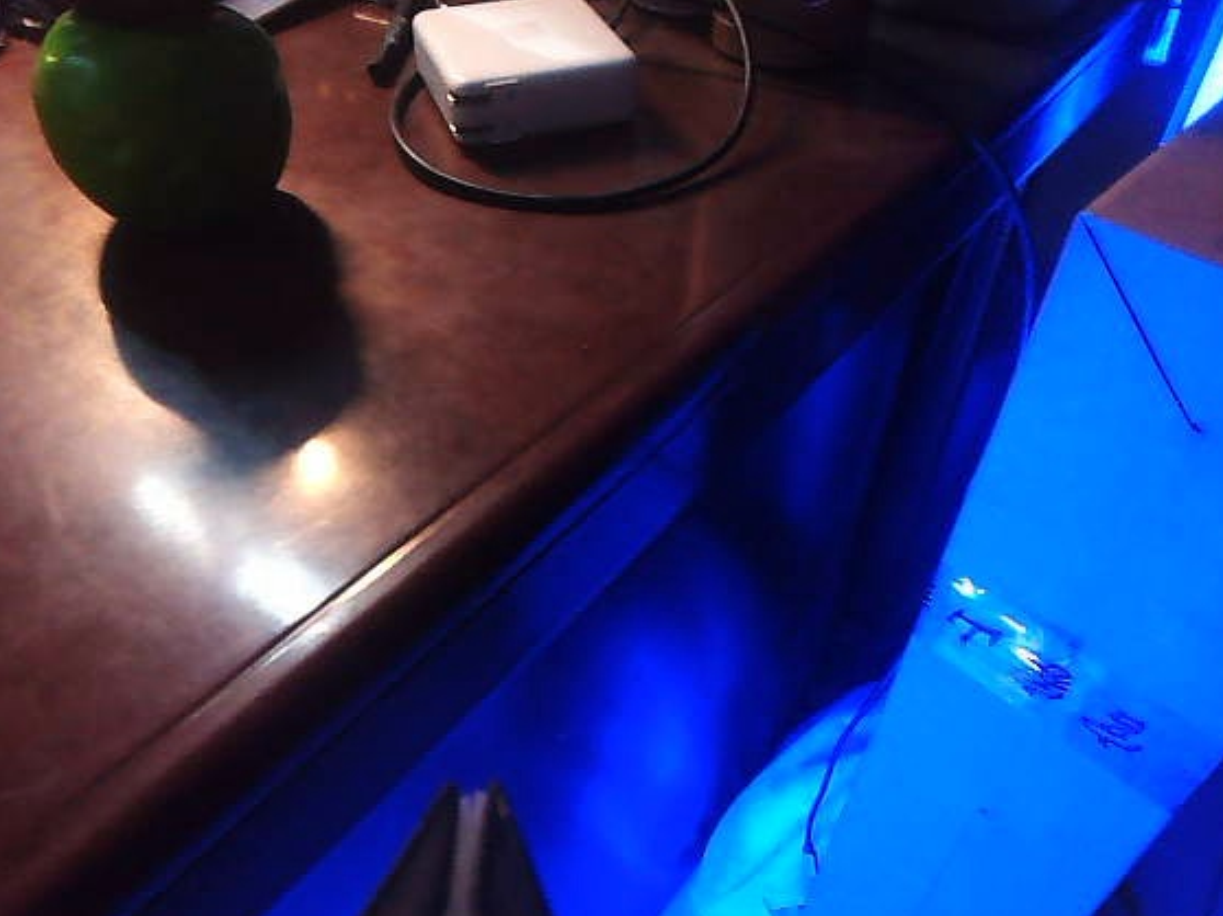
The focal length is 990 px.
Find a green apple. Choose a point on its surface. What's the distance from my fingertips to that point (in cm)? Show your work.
Where the fingertips would meet: at (471, 803), depth ≈ 9.6 cm
Green apple: at (165, 121), depth ≈ 31.3 cm
Ahead = object depth - fingertip depth = 31.3 - 9.6 = 21.7 cm
Right of the fingertips ≈ -11.6 cm
Down from the fingertips ≈ -12.9 cm
Total distance = √(ahead² + right² + down²) = √(21.7² + (-11.6)² + (-12.9)²) = 27.8 cm
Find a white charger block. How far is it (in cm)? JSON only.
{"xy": [511, 69], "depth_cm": 39.8}
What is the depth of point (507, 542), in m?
0.250
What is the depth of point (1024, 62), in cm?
47.6
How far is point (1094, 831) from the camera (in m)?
0.415
